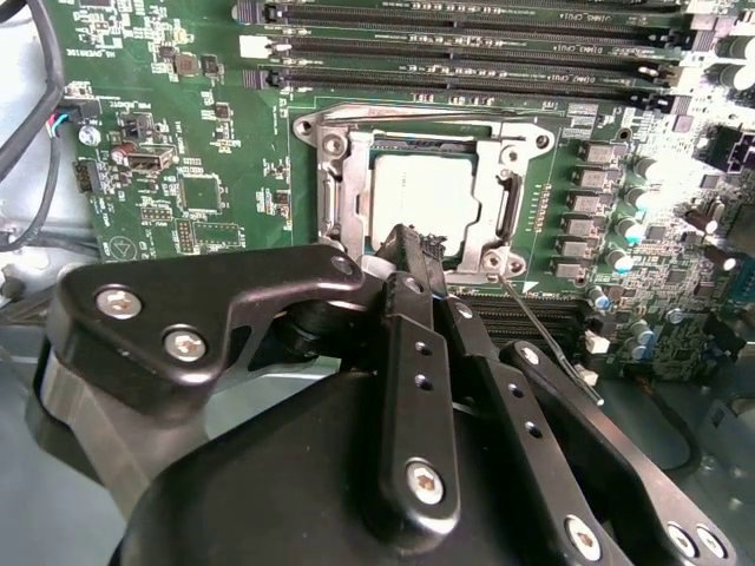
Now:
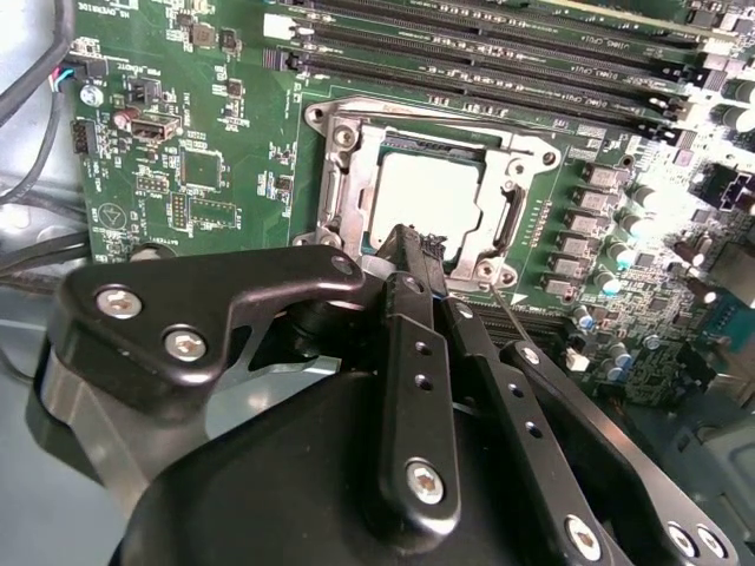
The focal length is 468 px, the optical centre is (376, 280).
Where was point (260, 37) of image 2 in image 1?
[238, 58]
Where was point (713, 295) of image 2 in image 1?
[732, 261]
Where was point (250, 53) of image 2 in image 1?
[233, 75]
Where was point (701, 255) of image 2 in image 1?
[714, 221]
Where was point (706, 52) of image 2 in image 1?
[691, 13]
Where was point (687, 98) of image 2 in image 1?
[678, 62]
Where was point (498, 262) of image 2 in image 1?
[503, 251]
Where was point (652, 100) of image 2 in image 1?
[642, 69]
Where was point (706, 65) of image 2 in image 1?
[693, 26]
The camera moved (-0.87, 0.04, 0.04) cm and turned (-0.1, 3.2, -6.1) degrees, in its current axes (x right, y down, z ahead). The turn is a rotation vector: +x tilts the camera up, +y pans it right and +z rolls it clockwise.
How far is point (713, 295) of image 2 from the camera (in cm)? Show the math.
Match in image 1: (732, 261)
Lens distortion: small
Corrected for the turn = (732, 261) rotated by (0.1, -3.2, 6.1) degrees = (692, 296)
Parallax in x = 692 − 713 = -21 px
Pixels from centre = 692 − 376 = 316 px
Depth = (focal length × move right − pixels from centre × move ahead) ÷ parallax = (468 × (-0.87) − 316 × 0.04) ÷ (-21) = (-407.16 − 12.64) ÷ (-21) = -419.8 ÷ (-21) = 20.0 cm
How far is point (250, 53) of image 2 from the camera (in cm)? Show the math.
Match in image 1: (233, 75)
Lens distortion: small
Corrected for the turn = (233, 75) rotated by (0.1, -3.2, 6.1) degrees = (227, 55)
Parallax in x = 227 − 250 = -23 px
Pixels from centre = 227 − 376 = -149 px
Depth = (focal length × move right − pixels from centre × move ahead) ÷ parallax = (468 × (-0.87) − (-149) × 0.04) ÷ (-23) = (-407.16 − (-5.96)) ÷ (-23) = -401.2 ÷ (-23) = 17.4 cm
